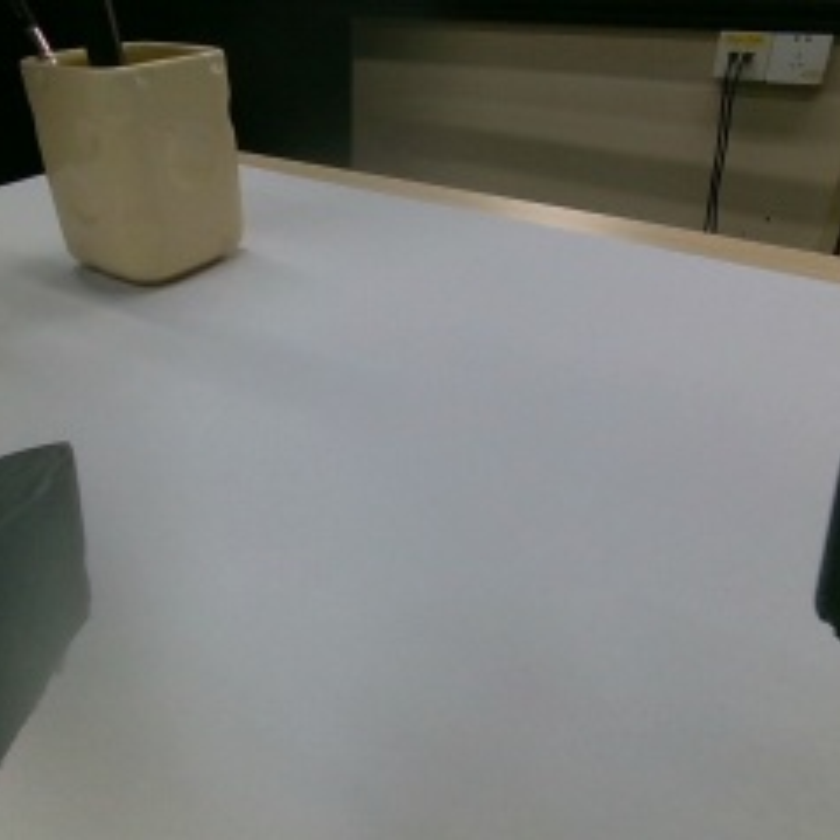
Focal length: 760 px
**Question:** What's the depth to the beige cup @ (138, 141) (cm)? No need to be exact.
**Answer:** It's 36cm away.

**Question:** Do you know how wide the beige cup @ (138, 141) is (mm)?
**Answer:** Maybe 99mm.

